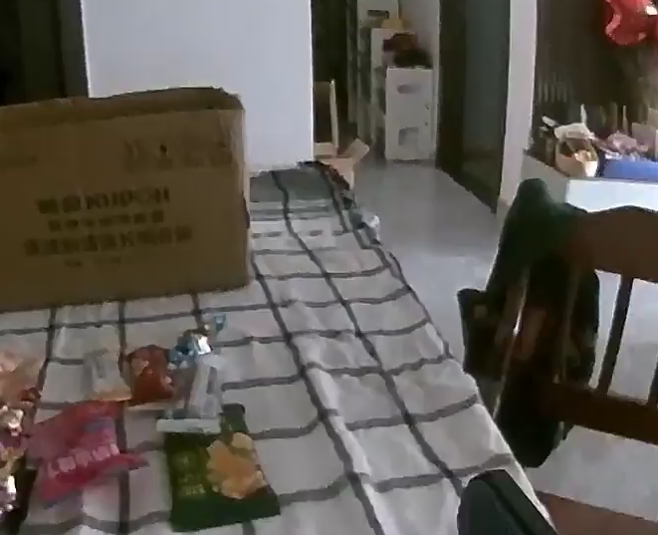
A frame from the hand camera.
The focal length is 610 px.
Operator: At what distance from the camera does the point at 447,115 appear? [feet]
Robot: 11.8
Operator: Between the point at 606,65 and the point at 243,294, how far is it? [feet]
Robot: 8.4
Operator: Tell me which of the point at 542,157 and the point at 421,222 is more distant from the lens.
Robot: point at 421,222
